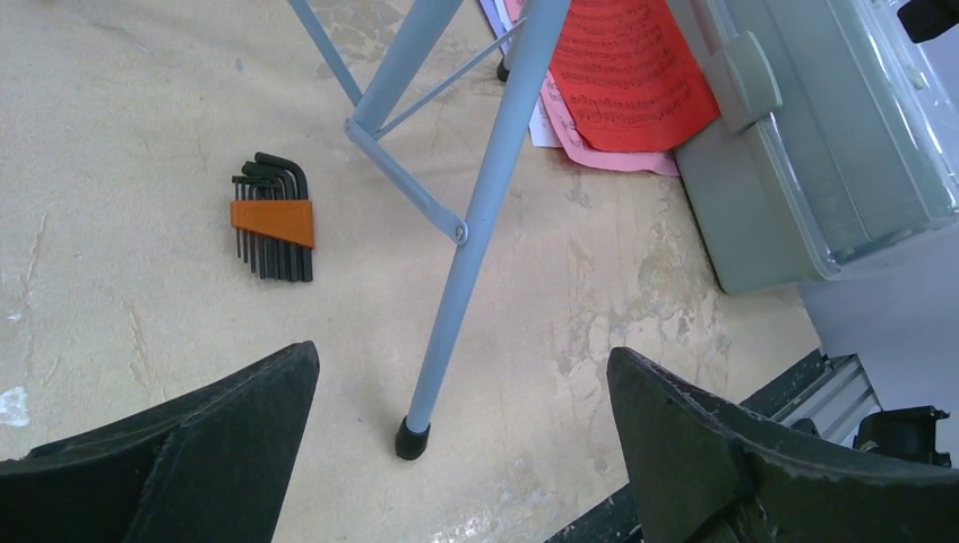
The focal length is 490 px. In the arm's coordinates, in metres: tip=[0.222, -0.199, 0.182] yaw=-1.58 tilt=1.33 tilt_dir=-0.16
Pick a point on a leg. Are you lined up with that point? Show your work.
Leg: pixel (407, 440)
Spot straight below the gripper: (317, 424)
Gap right in the picture ≈ 0.049 m
Gap up in the picture ≈ -0.008 m
Picture right, in the arm's axes = (cos(yaw), sin(yaw)) = (cos(-1.58), sin(-1.58)) = (-0.009, -1.000)
Picture up, in the arm's axes = (-sin(yaw), cos(yaw)) = (1.000, -0.009)
Move = gap right * picture right + gap up * picture up = 0.049 * (-0.009, -1.000) + (-0.008) * (1.000, -0.009) = (-0.008, -0.049) m
Target = tip + move = (0.222, -0.199) + (-0.008, -0.049) = (0.214, -0.248) m
Distance to move = sqrt((-0.008)^2 + (-0.049)^2) = 0.050 m
Lined up (within 0.02 m)? 0.050 >= 0.02, so no
